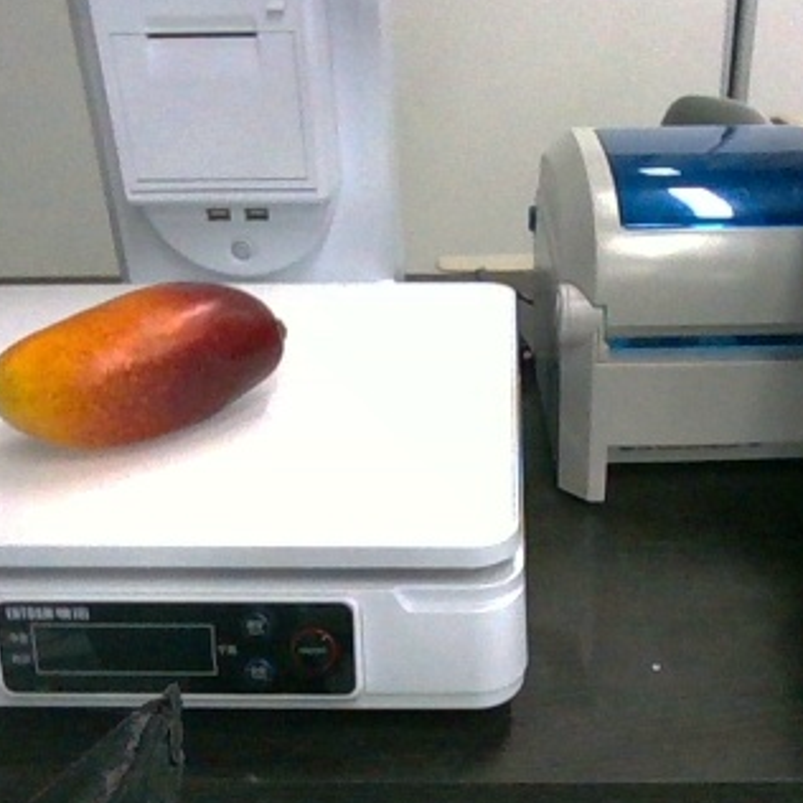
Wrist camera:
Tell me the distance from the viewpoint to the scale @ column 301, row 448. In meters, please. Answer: Relative to the camera, the scale @ column 301, row 448 sits at a depth of 0.426 metres.
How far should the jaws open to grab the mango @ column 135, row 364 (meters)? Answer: In reality, the mango @ column 135, row 364 is 0.058 metres wide.
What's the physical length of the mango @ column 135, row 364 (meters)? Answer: Judging from the image, the mango @ column 135, row 364 is about 0.116 metres long.
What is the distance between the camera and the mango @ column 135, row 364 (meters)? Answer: The mango @ column 135, row 364 is at a depth of 0.404 metres.
